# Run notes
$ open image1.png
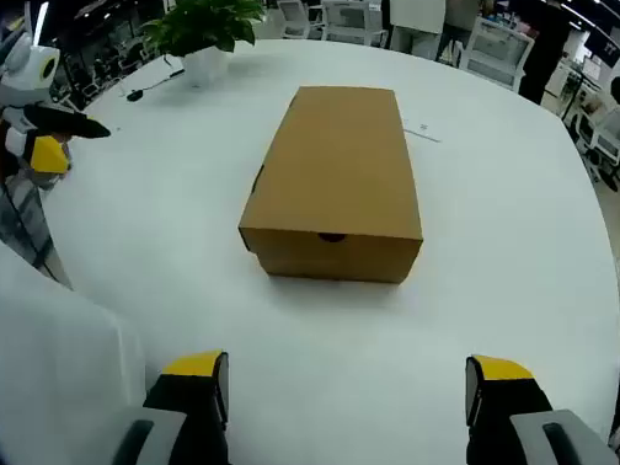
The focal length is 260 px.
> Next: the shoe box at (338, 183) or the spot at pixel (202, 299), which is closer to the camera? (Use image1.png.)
Should be the shoe box at (338, 183).
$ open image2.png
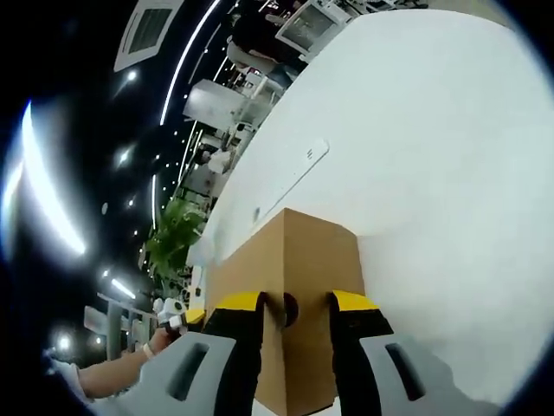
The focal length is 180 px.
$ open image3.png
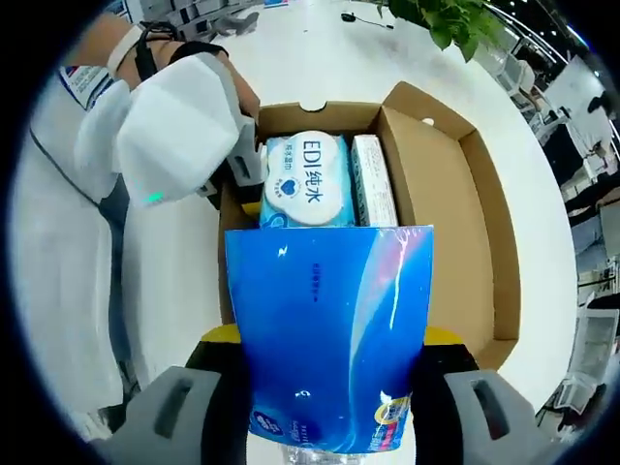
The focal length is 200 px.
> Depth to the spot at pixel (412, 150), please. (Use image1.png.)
The camera is 40.7 centimetres from the spot at pixel (412, 150).
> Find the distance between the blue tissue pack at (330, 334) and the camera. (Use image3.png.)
Roughly 6.8 centimetres from the viewpoint.
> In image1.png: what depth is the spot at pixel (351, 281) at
27.8 centimetres from the camera.
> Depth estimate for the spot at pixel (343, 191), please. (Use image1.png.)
Somewhere near 23.1 centimetres.
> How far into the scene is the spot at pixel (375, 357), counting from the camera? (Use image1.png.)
About 22.9 centimetres from the camera.
